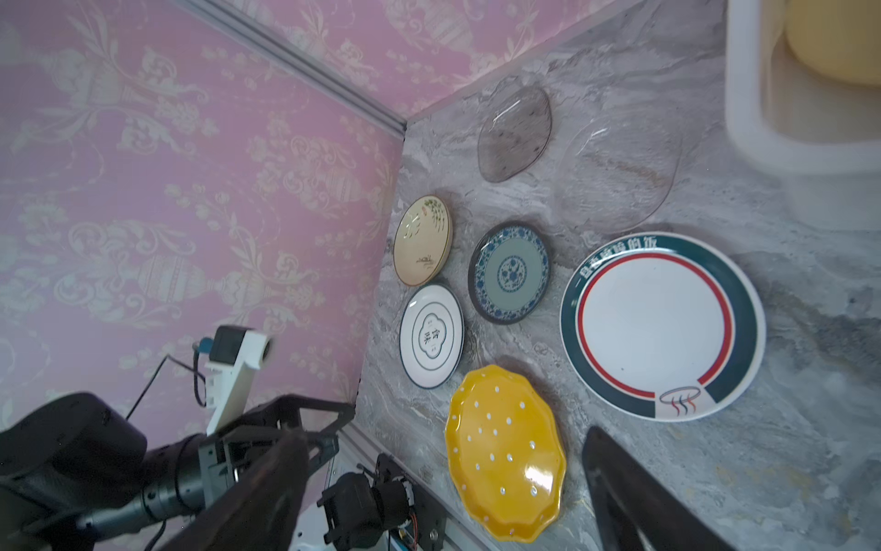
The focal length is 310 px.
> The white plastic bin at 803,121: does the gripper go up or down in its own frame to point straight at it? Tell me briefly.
It's up.
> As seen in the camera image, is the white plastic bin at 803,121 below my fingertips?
No.
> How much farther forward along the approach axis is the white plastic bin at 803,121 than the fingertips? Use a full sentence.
Along where the gripper points, the separation between its tips and the white plastic bin at 803,121 is 24.1 cm.
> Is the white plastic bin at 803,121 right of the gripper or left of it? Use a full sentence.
Relative to my fingers, the white plastic bin at 803,121 is on my right.
